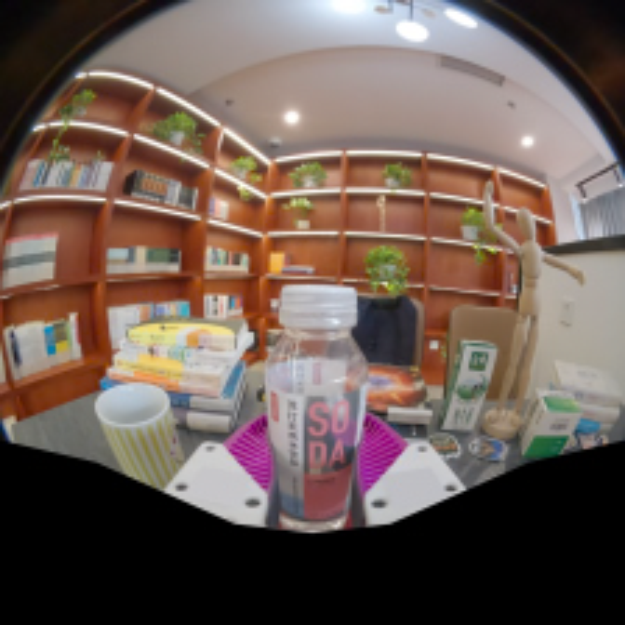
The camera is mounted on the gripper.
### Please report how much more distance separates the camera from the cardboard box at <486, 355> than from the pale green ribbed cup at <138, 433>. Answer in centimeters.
Around 13.1 cm

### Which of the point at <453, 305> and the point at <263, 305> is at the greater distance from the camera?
The point at <263, 305>

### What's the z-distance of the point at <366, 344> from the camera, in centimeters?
Around 87.1 cm

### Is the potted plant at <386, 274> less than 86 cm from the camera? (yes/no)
No

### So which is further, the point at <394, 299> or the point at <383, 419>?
The point at <394, 299>

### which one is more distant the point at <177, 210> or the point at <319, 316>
The point at <177, 210>

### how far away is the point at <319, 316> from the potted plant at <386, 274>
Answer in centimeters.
Around 198.2 cm

